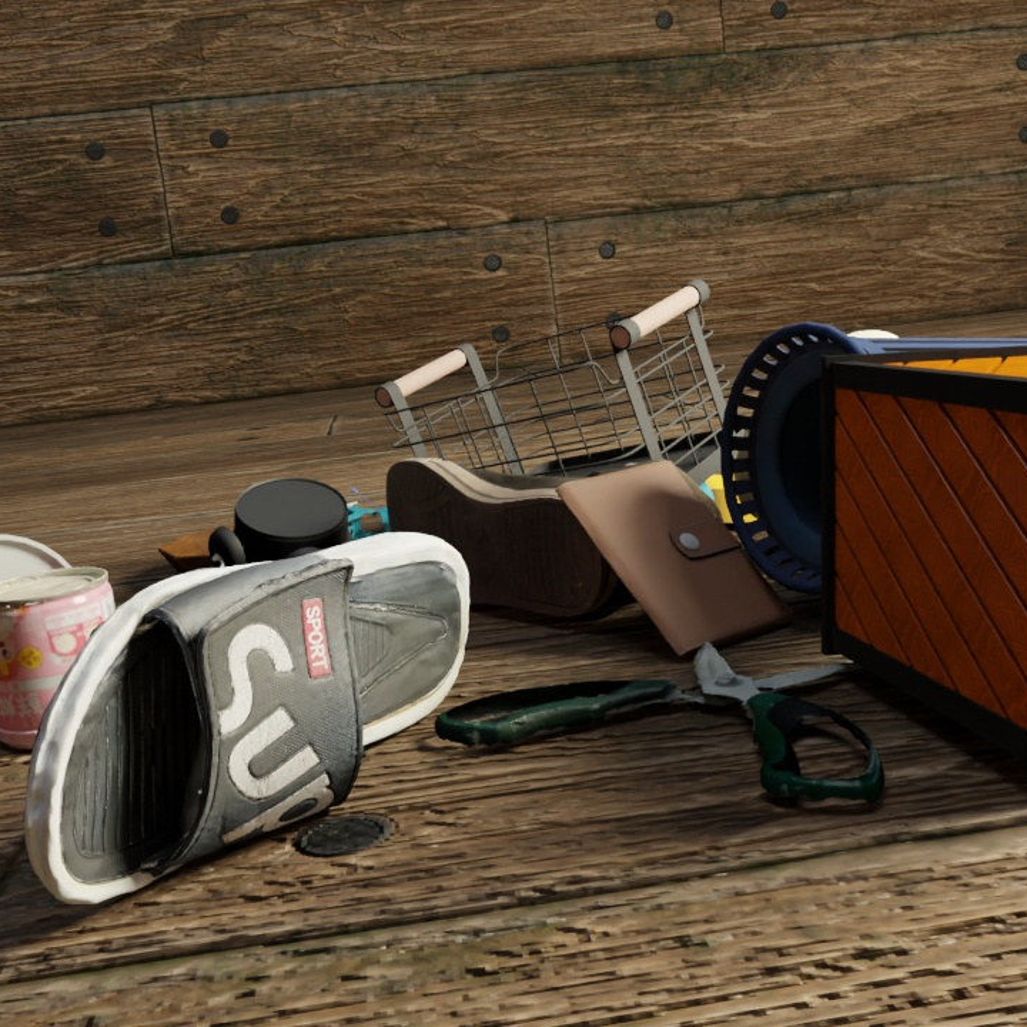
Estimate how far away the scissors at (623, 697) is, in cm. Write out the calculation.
Edge pixels: (435, 717), (883, 790)
True size parallel to the image plane ≈ 19.5 cm
Apparent size = √((883 − 435)² + (790 − 717)²) = 454 px
Focal length ≈ 1310 px
Distance = focal length × true size ÷ apparent size = 1310 × 19.5 ÷ 454 = 56.3 cm
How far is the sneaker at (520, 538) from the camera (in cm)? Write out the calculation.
Edge pixels: (391, 528), (610, 564)
True size parallel to the image plane ≈ 14.2 cm
Apparent size = √((610 − 391)² + (564 − 528)²) = 222 px
Distance = focal length × true size ÷ apparent size = 1310 × 14.2 ÷ 222 = 83.8 cm
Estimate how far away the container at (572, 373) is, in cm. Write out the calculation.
Edge pixels: (398, 447), (714, 361)
True size parallel to the image plane ≈ 24.1 cm
Apparent size = √((714 − 398)² + (447 − 361)²) = 327 px
Distance = focal length × true size ÷ apparent size = 1310 × 24.1 ÷ 327 = 96.5 cm
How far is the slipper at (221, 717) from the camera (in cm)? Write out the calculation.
Edge pixels: (25, 795), (471, 604)
True size parallel to the image plane ≈ 19.3 cm
Apparent size = √((471 − 25)² + (795 − 604)²) = 485 px
Distance = focal length × true size ÷ apparent size = 1310 × 19.3 ÷ 485 = 52.1 cm
